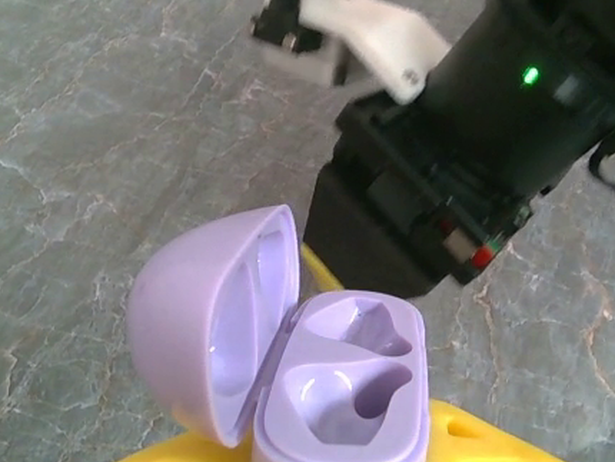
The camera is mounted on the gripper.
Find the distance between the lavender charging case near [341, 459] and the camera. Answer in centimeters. 5.8 centimeters.
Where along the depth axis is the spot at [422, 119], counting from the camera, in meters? 0.186 meters.
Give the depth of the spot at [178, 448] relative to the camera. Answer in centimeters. 7.3 centimeters.
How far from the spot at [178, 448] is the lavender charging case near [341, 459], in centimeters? 2.6 centimeters.
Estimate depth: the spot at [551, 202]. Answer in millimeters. 368 millimeters.
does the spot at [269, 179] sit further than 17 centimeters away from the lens Yes.
